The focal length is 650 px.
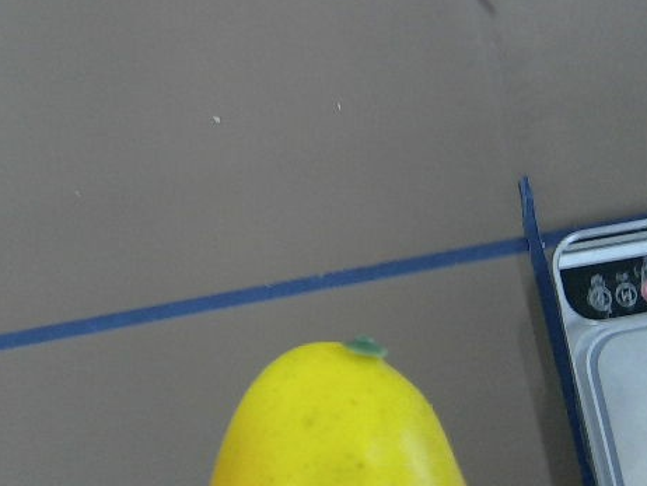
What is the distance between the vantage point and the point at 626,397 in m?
0.368

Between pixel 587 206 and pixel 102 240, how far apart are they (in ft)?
1.002

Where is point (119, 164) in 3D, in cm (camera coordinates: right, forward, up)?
(-13.3, 41.7, 5.1)

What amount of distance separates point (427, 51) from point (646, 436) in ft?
0.851

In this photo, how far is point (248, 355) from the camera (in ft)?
1.326

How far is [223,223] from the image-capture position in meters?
0.412

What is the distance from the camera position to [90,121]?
0.420 m

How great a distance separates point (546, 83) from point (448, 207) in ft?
0.336

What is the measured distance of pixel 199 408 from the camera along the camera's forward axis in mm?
401

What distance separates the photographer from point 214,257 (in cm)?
41.0

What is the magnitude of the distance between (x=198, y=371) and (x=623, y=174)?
29.2 centimetres

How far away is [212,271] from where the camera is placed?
40.9 cm

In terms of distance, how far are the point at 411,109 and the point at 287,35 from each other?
95mm

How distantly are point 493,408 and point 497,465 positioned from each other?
0.033 m

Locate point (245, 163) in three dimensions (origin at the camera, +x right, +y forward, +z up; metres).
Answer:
(-0.050, 0.416, 0.051)

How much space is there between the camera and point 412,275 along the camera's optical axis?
0.409 m

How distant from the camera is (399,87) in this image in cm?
42.1

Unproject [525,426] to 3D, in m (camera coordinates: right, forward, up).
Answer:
(0.120, 0.400, -0.109)
